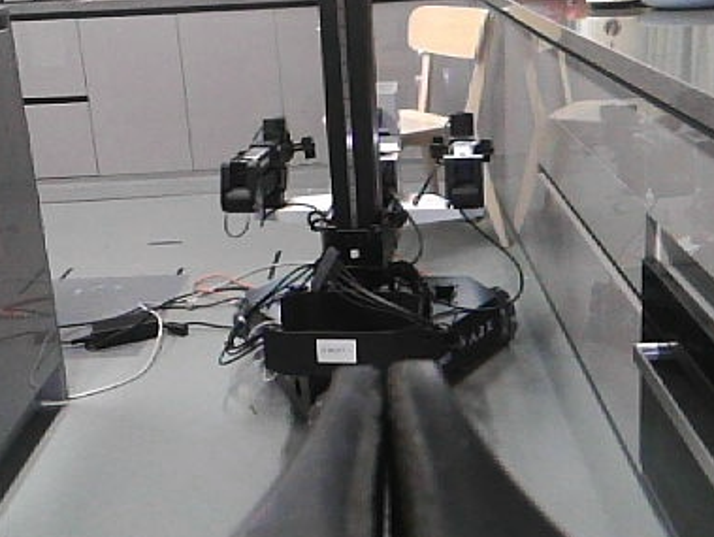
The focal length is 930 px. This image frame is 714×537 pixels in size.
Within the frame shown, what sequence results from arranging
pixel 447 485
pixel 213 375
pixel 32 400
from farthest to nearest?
1. pixel 213 375
2. pixel 32 400
3. pixel 447 485

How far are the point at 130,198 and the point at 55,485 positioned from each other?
7.599 feet

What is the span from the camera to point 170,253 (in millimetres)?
3360

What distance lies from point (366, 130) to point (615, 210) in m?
0.64

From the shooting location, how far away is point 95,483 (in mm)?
1935

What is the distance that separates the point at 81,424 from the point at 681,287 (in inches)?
55.34

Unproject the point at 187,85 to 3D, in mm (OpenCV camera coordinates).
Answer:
(-738, -795, 4026)

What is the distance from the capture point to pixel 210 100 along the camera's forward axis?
13.297 feet

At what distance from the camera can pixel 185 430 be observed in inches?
82.87

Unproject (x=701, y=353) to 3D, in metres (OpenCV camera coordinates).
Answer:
(0.467, 0.114, 1.272)

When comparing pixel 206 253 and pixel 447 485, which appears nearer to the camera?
pixel 447 485

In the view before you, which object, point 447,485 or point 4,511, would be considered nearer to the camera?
point 447,485

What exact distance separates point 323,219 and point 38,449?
79.5cm

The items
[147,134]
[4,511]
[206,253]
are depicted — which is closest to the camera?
[4,511]

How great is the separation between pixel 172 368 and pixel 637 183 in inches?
53.23

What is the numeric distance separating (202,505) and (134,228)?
2.03 metres

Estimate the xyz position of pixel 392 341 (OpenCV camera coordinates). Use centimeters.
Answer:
(7.4, 15.1, 194.1)

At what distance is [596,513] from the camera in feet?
5.63

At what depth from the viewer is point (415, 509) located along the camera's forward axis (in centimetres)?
8.7

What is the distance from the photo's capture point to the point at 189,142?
162.11 inches

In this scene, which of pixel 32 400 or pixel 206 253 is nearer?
pixel 32 400

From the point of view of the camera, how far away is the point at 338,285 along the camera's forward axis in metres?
2.02

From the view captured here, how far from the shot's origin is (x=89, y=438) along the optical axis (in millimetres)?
2106
